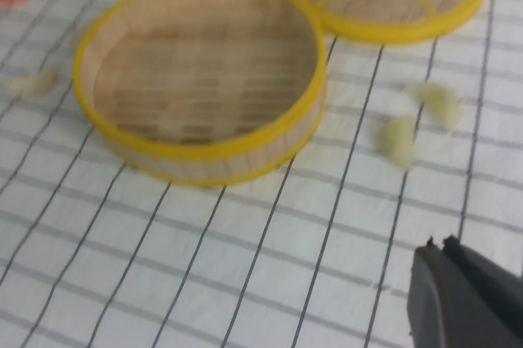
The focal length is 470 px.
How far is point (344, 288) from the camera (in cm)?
36.1
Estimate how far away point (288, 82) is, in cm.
43.3
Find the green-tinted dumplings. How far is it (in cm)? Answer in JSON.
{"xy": [398, 136], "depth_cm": 40.4}
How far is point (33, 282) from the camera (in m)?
0.39
